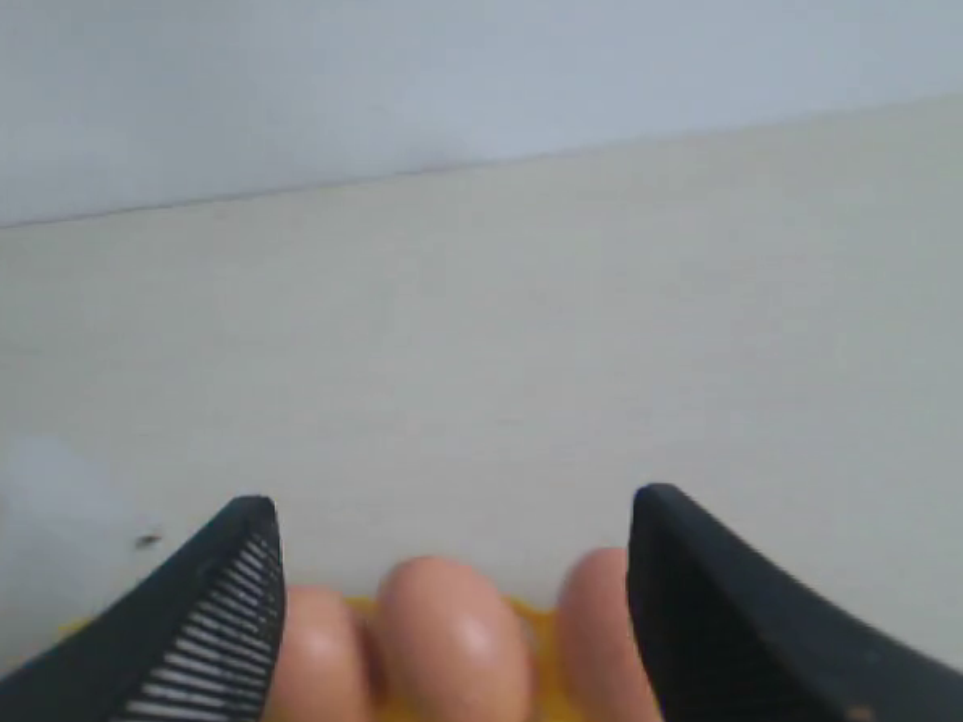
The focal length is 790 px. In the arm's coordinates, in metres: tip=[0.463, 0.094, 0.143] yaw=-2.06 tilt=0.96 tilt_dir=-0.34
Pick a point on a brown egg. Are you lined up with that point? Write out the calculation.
Brown egg: pixel (451, 637)
Where the gripper would land, going straight down: (522, 690)
Error right in the picture ≈ -0.017 m
Error up in the picture ≈ 0.011 m
Picture right, in the arm's axes = (cos(yaw), sin(yaw)) = (cos(-2.06), sin(-2.06)) = (-0.470, -0.883)
Picture up, in the arm's axes = (-sin(yaw), cos(yaw)) = (0.883, -0.470)
Move = error right × picture right + error up × picture up = -0.017 × (-0.470, -0.883) + 0.011 × (0.883, -0.470) = (0.018, 0.010) m
Target = tip + move = (0.463, 0.094) + (0.018, 0.010) = (0.481, 0.104) m
Length of the move = √(0.018² + 0.010²) = 0.021 m
Lined up (within 0.02 m)? 0.021 ≥ 0.02, so no
